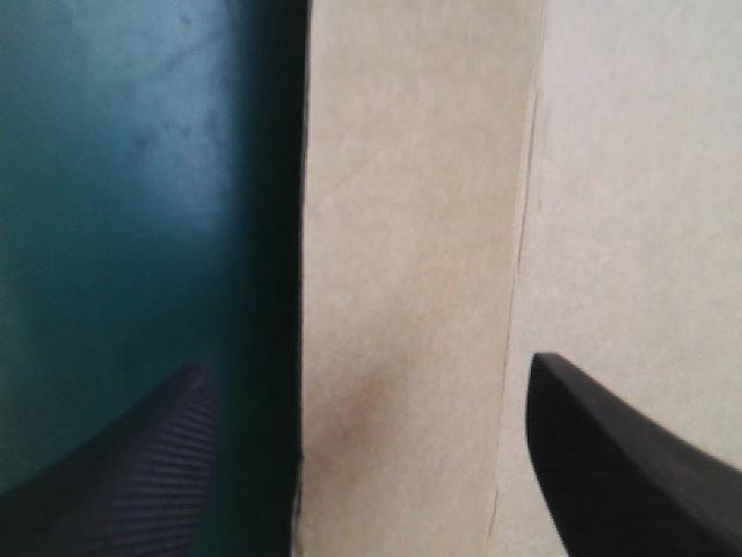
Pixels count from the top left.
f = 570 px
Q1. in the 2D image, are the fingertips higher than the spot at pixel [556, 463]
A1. yes

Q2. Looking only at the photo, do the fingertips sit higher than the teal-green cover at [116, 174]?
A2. no

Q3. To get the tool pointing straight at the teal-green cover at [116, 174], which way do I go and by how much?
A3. 6.5cm left, then 3.8cm up

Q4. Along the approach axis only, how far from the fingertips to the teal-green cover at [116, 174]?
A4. 4.4cm

